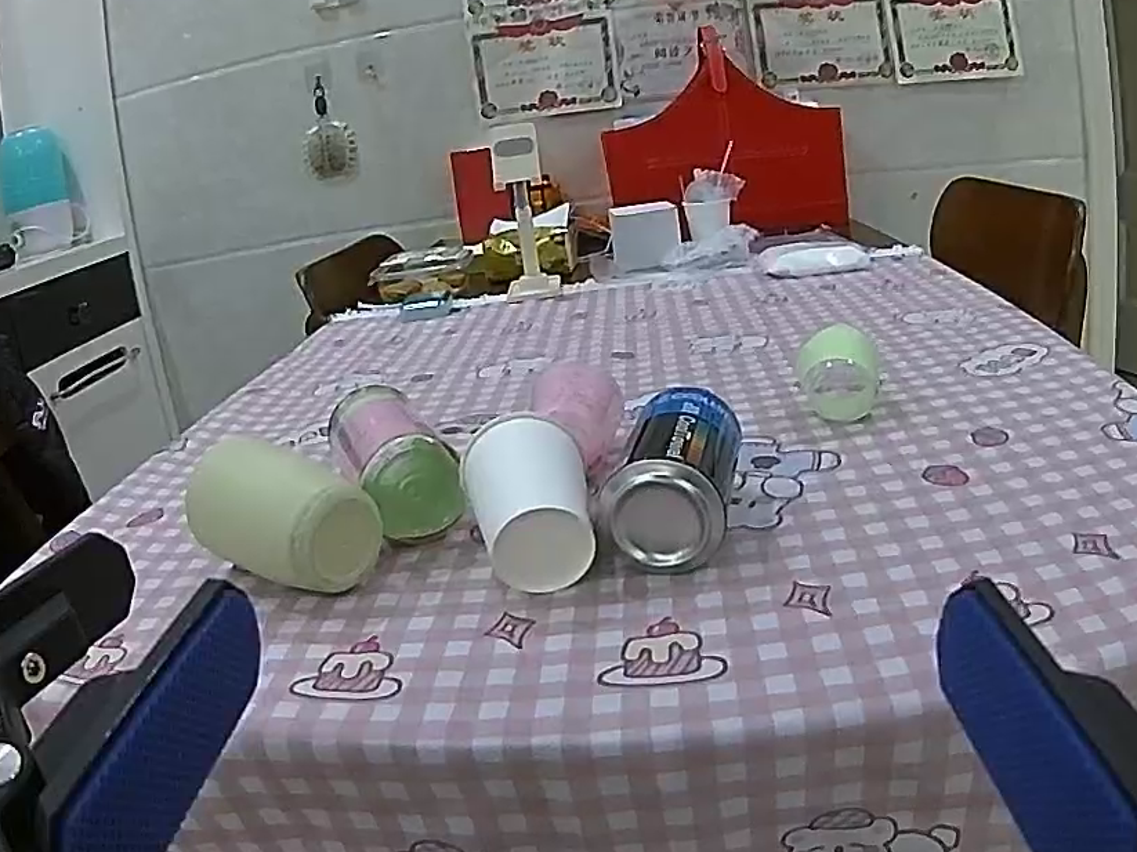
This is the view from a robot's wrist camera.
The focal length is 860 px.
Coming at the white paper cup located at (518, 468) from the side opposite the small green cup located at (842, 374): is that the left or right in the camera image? Left.
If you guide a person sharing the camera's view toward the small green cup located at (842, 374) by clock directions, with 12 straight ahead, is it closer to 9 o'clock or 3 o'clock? 3 o'clock.
